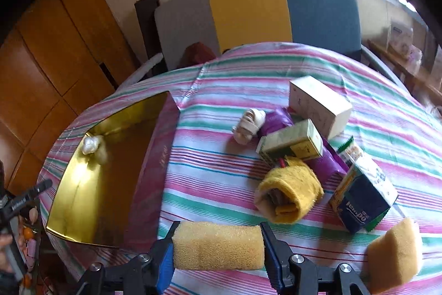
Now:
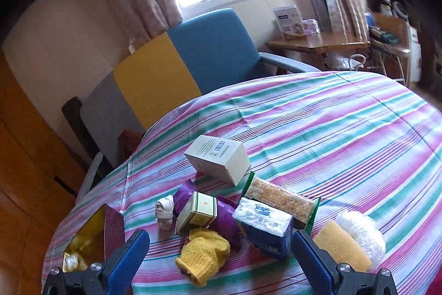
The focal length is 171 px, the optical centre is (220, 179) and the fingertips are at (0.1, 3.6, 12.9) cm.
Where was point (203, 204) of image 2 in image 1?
[315, 137]
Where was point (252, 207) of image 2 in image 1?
[372, 166]
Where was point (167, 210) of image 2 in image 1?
[256, 124]
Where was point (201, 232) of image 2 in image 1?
[303, 163]
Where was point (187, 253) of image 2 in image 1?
[292, 177]
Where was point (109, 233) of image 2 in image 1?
[161, 121]
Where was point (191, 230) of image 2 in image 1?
[287, 156]
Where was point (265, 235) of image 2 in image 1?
[375, 198]
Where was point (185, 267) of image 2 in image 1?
[292, 192]
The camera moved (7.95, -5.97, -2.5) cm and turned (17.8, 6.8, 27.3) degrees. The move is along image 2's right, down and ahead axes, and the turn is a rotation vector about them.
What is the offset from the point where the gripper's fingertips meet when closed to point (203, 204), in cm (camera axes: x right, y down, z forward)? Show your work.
In image 1: (315, 137)
Lens distortion: too large to triangulate
Depth by eye ~ 19.8 cm
Right of the camera = (x - centre x) * depth / focal length = (203 - 220) * 19.8 / 171 = -2.0 cm
Down from the camera = (y - centre y) * depth / focal length = (204 - 179) * 19.8 / 171 = 2.9 cm
Offset = (right, down, depth) - fingertips = (-2.0, 2.9, 19.8) - (0.1, 3.6, 12.9) = (-2.1, -0.7, 6.9) cm
Between the fingers? no
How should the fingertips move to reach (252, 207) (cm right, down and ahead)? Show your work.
In image 1: (372, 166)
Lens distortion: too large to triangulate
Depth by eye ~ 15.1 cm
Right of the camera = (x - centre x) * depth / focal length = (252 - 220) * 15.1 / 171 = 2.8 cm
Down from the camera = (y - centre y) * depth / focal length = (207 - 179) * 15.1 / 171 = 2.5 cm
Offset = (right, down, depth) - fingertips = (2.8, 2.5, 15.1) - (0.1, 3.6, 12.9) = (2.7, -1.1, 2.2) cm
Between the fingers? no
